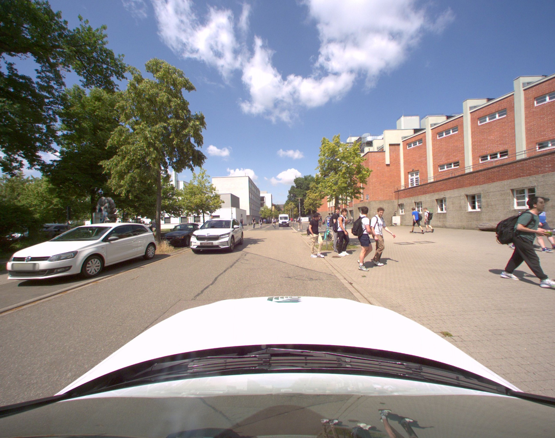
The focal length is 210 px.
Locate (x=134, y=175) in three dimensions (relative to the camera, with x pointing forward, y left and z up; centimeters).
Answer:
(968, 686, 194)

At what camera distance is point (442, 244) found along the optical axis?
30.1 feet

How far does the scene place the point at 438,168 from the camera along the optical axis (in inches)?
846

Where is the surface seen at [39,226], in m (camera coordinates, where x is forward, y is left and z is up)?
(10.62, 12.36, -0.45)

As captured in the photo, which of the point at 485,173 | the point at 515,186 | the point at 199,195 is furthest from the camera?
the point at 199,195

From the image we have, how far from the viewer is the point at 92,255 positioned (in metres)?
5.60

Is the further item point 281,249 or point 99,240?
point 281,249

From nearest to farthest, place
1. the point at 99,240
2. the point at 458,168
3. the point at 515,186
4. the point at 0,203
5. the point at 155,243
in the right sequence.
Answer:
the point at 99,240, the point at 155,243, the point at 0,203, the point at 515,186, the point at 458,168

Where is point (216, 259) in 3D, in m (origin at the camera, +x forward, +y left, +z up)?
(7.89, 2.46, -1.58)

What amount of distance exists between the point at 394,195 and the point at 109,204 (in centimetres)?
2741

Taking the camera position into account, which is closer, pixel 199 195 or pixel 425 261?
pixel 425 261

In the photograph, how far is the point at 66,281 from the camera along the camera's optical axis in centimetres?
530

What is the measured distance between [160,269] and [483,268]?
30.1 feet

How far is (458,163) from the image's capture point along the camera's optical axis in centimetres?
2006

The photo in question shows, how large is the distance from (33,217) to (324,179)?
15073 mm

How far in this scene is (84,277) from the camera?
543 centimetres

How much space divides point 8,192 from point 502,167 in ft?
286

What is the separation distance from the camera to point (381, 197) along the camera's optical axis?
2492 centimetres

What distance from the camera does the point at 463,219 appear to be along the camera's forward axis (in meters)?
15.6

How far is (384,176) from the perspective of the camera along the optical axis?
2494 centimetres

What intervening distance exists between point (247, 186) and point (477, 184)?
197ft

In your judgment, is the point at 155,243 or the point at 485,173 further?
the point at 485,173

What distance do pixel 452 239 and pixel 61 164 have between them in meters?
28.1
